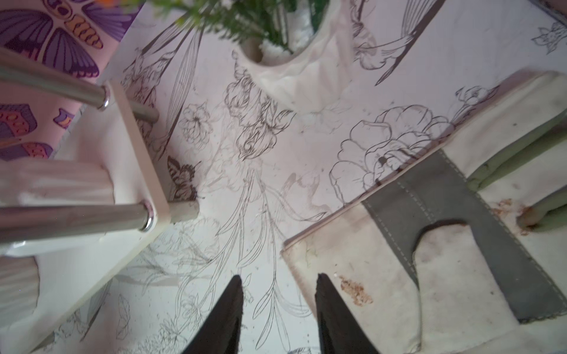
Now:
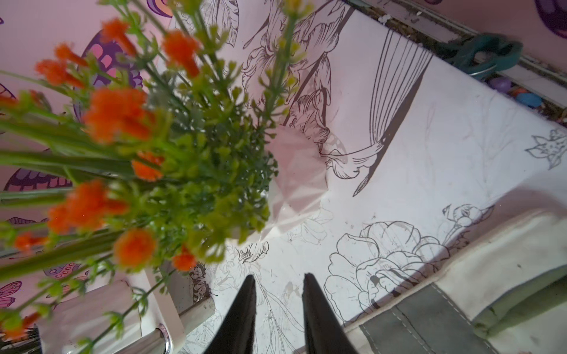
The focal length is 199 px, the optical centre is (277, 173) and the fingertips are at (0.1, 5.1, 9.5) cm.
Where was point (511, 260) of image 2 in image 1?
[509, 120]
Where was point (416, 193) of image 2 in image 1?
[435, 79]
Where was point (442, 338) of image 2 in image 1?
[439, 196]
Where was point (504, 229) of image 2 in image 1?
[509, 92]
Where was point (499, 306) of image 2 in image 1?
[493, 162]
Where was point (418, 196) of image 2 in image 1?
[436, 81]
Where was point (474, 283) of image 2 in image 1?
[475, 146]
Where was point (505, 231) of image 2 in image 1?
[510, 94]
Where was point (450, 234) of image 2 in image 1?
[458, 113]
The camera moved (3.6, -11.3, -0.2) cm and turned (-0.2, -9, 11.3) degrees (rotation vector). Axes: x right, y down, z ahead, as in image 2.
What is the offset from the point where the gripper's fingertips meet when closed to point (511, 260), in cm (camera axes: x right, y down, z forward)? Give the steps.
Same point in image 1: (509, 120)
Lens distortion: small
Corrected for the turn = (509, 120) rotated by (0.2, 9, -11.3) degrees = (580, 48)
Parallax in y = 48 - 260 = -212 px
Pixels from centre = 48 - 173 = -125 px
Depth = (focal length * move down - pixels from centre * move ahead) / parallax = (199 * (-11.3) - (-125) * (-0.2)) / (-212) = (-2248.7 - 25) / (-212) = -2273.7 / (-212) = 10.7 cm
Right of the camera ≈ 12.6 cm
Down from the camera ≈ 4.4 cm
Offset = (right, down, depth) - fingertips = (12.6, 4.4, 10.7) - (0.1, 5.1, 9.5) = (12.5, -0.7, 1.2) cm
Would the fingertips close on that exact spot? no
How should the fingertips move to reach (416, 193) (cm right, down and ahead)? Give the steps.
Same point in image 1: (435, 79)
Lens distortion: small
Corrected for the turn = (435, 79) rotated by (0.2, 9, -11.3) degrees = (467, 27)
Parallax in y = 27 - 193 = -166 px
Pixels from centre = 27 - 173 = -146 px
Depth = (focal length * move down - pixels from centre * move ahead) / parallax = (199 * (-11.3) - (-146) * (-0.2)) / (-166) = (-2248.7 - 29.2) / (-166) = -2277.9 / (-166) = 13.7 cm
Right of the camera = (x - centre x) * depth / focal length = (416 - 277) * 13.7 / 199 = 9.6 cm
Down from the camera = (y - centre y) * depth / focal length = (193 - 173) * 13.7 / 199 = 1.4 cm
Offset = (right, down, depth) - fingertips = (9.6, 1.4, 13.7) - (0.1, 5.1, 9.5) = (9.5, -3.7, 4.2) cm
Would the fingertips close on that exact spot? no
